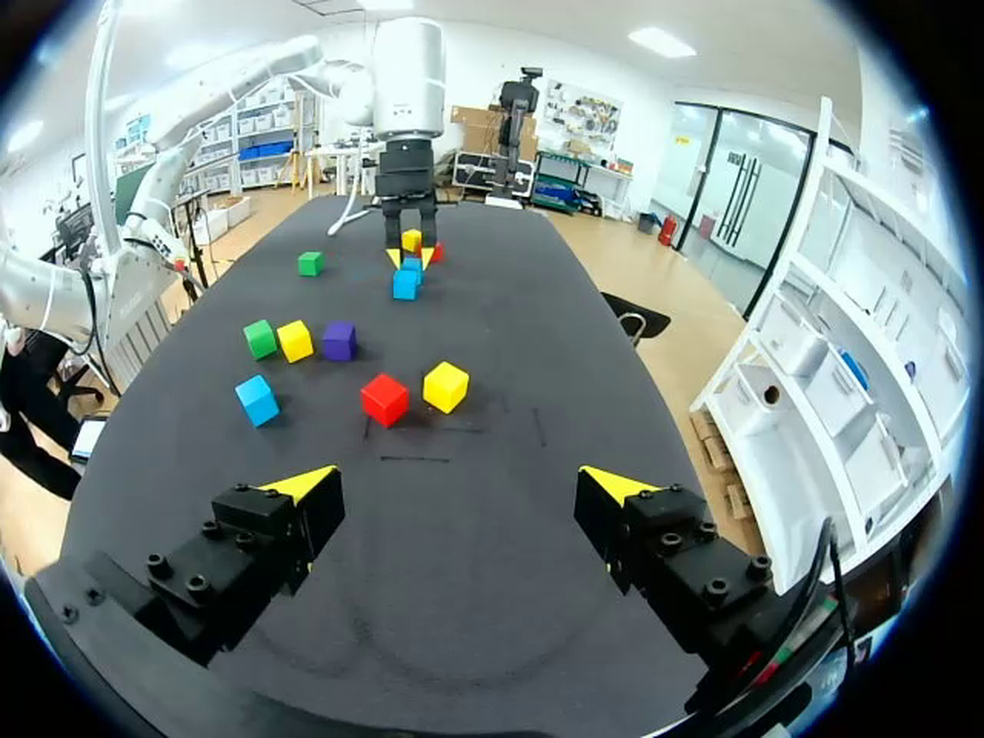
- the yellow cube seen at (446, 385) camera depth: 29 centimeters
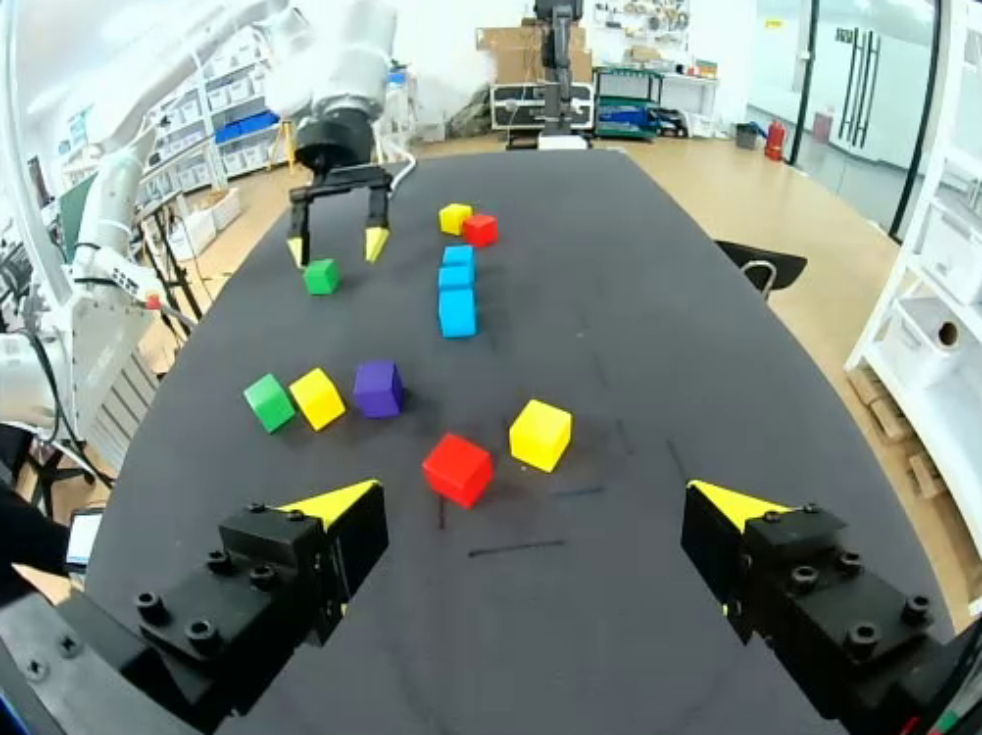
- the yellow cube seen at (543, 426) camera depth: 26 centimeters
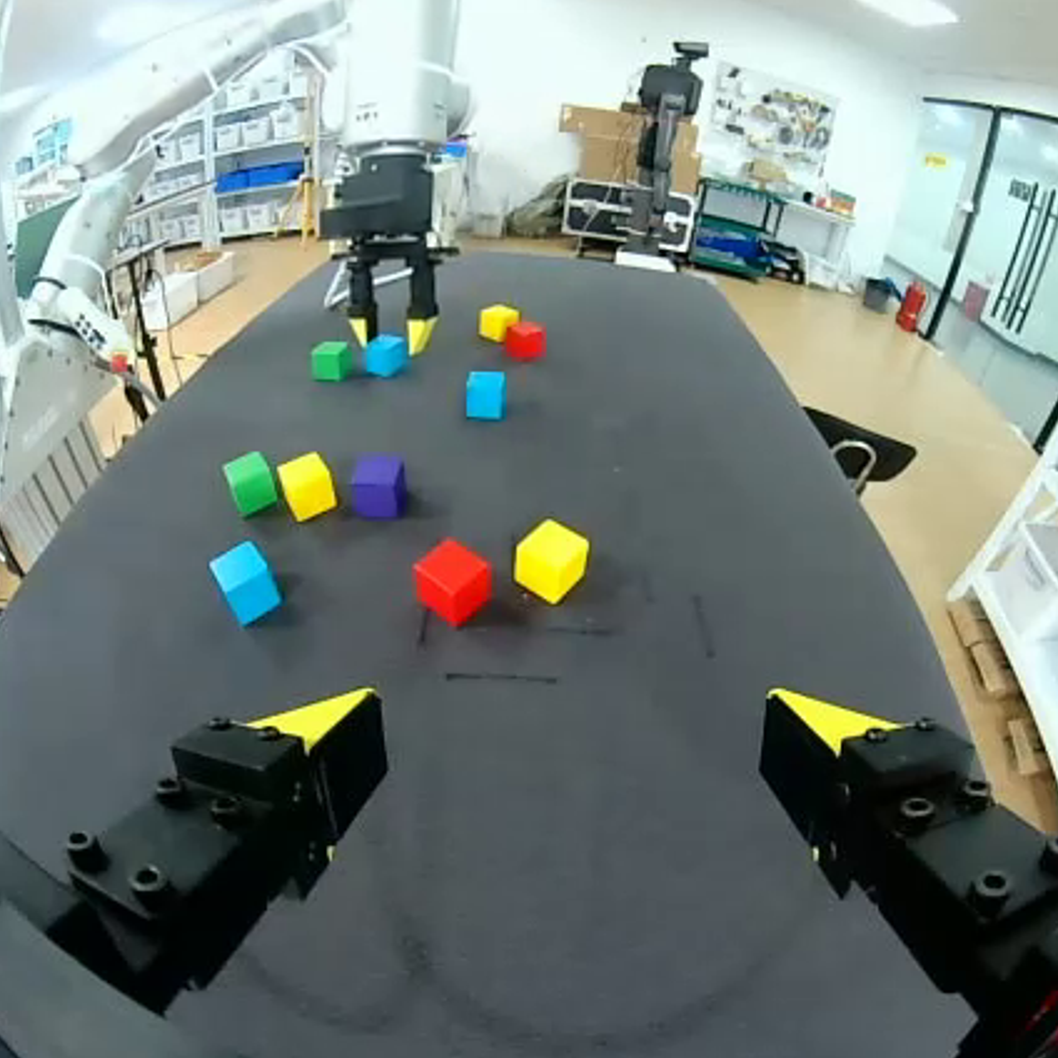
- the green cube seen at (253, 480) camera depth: 30 centimeters
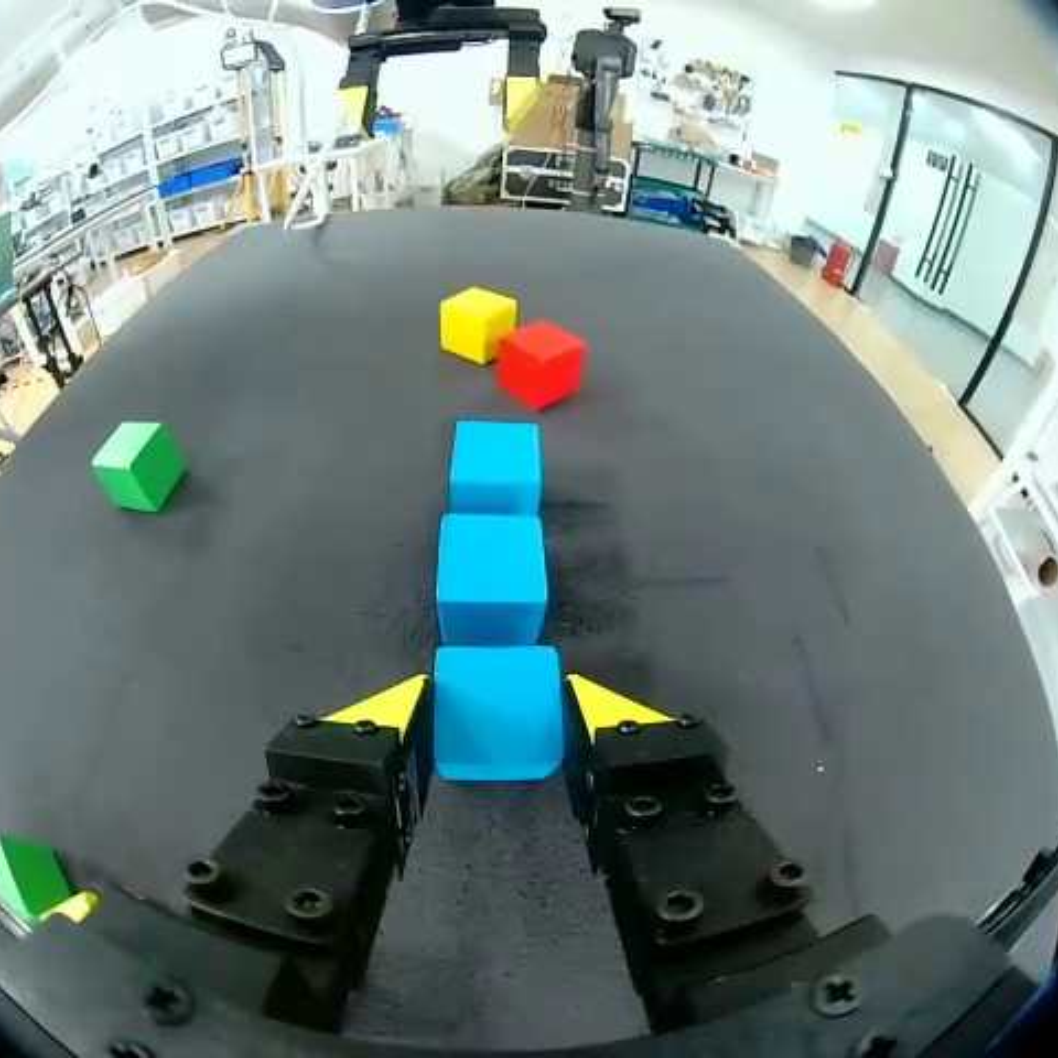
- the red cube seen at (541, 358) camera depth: 20 centimeters
